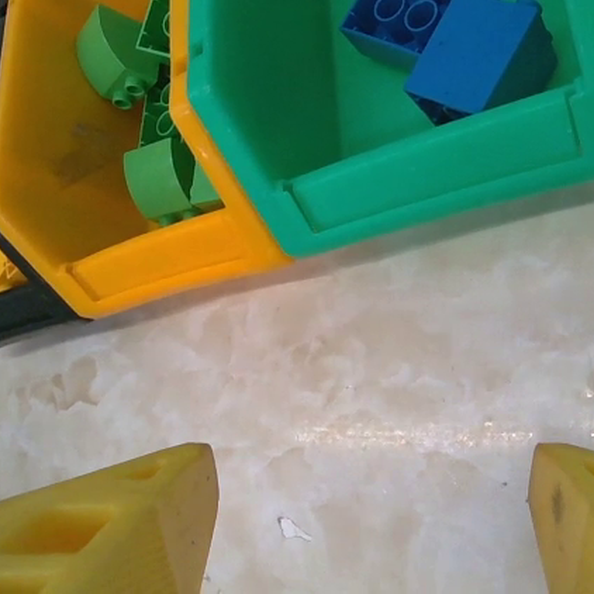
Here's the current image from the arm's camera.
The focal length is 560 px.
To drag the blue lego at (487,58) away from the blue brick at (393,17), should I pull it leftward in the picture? no
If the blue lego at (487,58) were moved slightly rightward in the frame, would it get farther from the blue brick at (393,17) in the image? yes
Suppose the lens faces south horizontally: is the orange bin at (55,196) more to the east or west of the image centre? east
